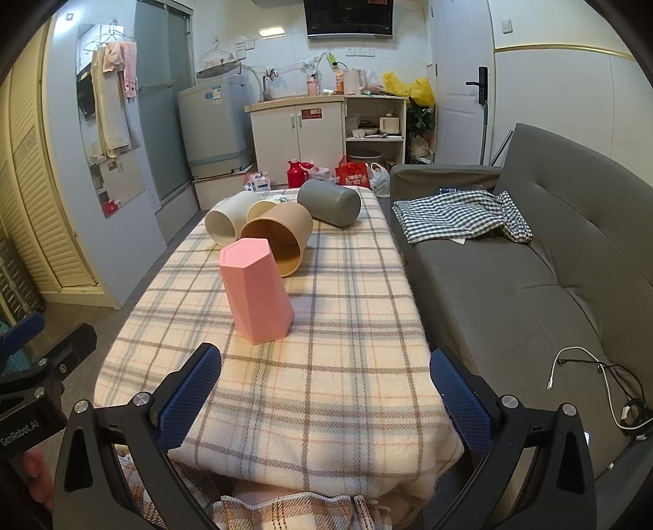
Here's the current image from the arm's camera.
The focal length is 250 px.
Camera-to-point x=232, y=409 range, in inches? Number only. 7.5
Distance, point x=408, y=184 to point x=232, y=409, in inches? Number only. 41.3
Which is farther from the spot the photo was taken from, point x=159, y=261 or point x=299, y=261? point x=159, y=261
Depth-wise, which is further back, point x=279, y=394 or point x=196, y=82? point x=196, y=82
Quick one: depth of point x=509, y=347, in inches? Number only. 16.8
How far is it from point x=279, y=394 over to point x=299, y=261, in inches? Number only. 6.6
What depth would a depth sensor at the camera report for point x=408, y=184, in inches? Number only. 39.2
